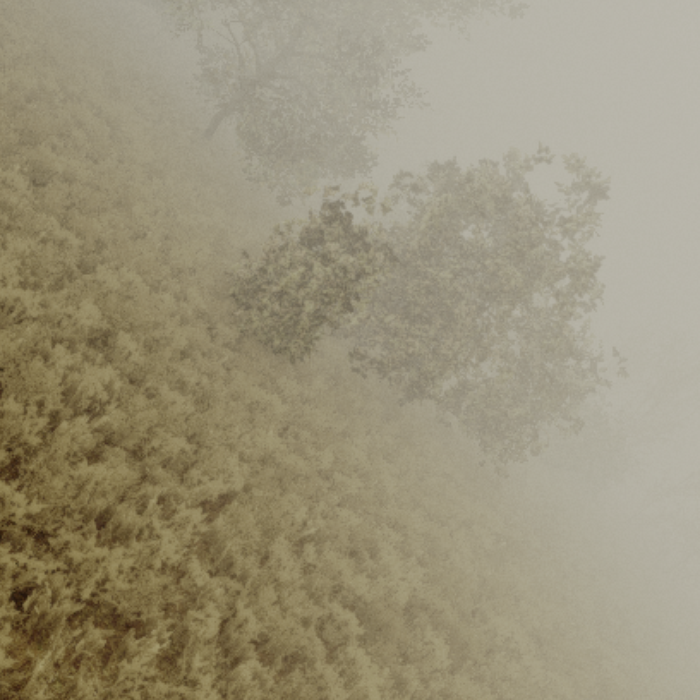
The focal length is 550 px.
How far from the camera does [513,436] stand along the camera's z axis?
53.7 feet

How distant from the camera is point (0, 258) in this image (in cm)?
653

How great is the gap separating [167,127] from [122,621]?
19.2 metres

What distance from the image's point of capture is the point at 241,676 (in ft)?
17.8

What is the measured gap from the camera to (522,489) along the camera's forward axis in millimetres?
21543

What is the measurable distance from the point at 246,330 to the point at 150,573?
6548 mm

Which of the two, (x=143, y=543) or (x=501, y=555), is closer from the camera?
(x=143, y=543)

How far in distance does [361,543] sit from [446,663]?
2079 mm

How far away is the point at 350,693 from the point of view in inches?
244

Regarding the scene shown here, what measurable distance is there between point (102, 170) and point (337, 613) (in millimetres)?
11092

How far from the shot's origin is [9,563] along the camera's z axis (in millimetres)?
4146

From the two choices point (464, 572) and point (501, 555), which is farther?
point (501, 555)

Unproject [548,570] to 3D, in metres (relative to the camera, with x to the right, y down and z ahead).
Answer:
(5.50, 6.24, 15.89)

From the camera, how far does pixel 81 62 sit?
57.3 feet

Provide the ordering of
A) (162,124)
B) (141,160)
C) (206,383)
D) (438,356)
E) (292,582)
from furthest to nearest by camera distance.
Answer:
(162,124)
(141,160)
(438,356)
(206,383)
(292,582)

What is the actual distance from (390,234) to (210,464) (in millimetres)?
12080

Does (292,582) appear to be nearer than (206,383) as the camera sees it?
Yes

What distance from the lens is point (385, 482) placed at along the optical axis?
11.5 metres

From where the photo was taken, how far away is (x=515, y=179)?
16783 millimetres

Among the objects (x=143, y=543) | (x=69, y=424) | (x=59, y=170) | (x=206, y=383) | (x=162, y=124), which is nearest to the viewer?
(x=143, y=543)

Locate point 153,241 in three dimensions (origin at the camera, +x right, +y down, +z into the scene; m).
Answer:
(-4.32, -2.36, 11.70)

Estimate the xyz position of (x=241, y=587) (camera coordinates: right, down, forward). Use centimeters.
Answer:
(-124, 267, 600)

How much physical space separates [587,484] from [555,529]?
1435cm
